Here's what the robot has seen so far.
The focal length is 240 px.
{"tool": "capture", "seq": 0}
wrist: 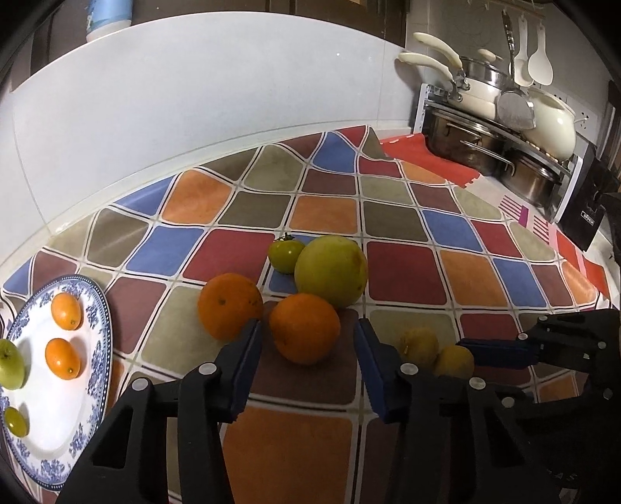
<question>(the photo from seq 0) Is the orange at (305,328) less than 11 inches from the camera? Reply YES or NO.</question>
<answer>YES.</answer>
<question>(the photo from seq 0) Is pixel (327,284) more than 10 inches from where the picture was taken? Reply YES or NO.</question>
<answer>NO.</answer>
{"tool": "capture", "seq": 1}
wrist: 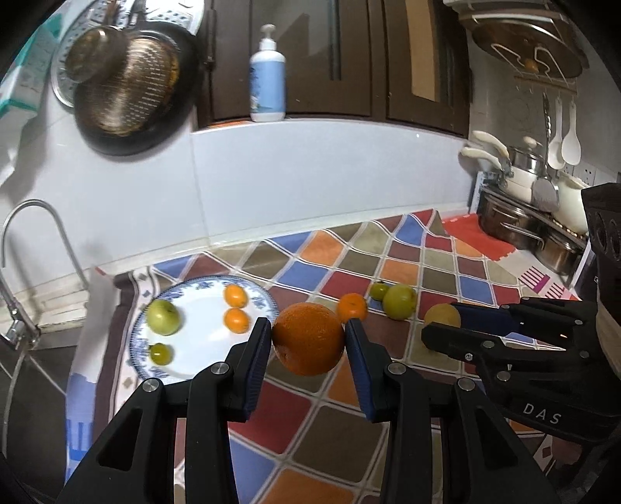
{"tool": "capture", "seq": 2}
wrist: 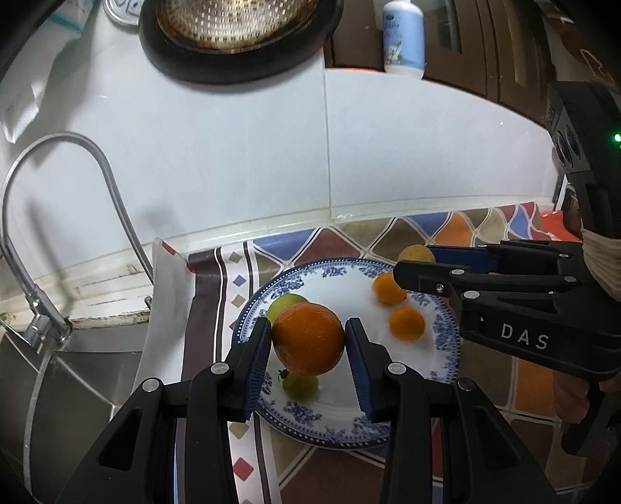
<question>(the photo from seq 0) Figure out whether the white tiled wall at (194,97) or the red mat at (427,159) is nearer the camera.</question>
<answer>When the red mat at (427,159) and the white tiled wall at (194,97) are compared by distance to the camera, the closer is the white tiled wall.</answer>
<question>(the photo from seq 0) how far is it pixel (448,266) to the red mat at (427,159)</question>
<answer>Straight-line distance, pixel (448,266) to the red mat at (427,159): 12.5 inches.</answer>
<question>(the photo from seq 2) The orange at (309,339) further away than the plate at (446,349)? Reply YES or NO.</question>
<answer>NO.</answer>
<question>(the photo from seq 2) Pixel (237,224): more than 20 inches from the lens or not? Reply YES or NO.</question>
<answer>NO.</answer>
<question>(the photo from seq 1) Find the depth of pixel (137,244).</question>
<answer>Pixel (137,244) is at a depth of 13.7 inches.</answer>
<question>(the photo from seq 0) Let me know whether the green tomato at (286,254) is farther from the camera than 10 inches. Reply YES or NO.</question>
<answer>NO.</answer>
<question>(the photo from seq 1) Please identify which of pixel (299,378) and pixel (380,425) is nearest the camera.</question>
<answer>Pixel (299,378) and pixel (380,425) differ in depth, and the closer of them is pixel (380,425).</answer>
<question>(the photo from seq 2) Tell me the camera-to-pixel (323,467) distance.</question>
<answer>Pixel (323,467) is at a depth of 4.9 inches.</answer>
